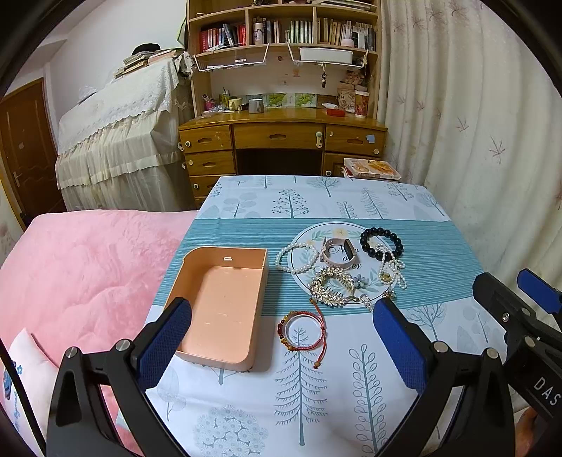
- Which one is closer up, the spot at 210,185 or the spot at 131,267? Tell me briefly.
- The spot at 131,267, I think.
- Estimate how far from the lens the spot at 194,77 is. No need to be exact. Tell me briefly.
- Roughly 1036 mm.
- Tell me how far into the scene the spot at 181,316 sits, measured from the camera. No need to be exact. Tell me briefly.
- Somewhere near 94 mm.
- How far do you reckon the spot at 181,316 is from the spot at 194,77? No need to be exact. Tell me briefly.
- Estimated: 1530 mm.
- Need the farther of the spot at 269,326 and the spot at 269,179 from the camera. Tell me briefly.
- I'd go with the spot at 269,179.
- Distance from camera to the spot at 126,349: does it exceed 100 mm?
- Nope
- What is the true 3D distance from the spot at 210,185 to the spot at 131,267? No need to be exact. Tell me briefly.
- The distance is about 894 mm.
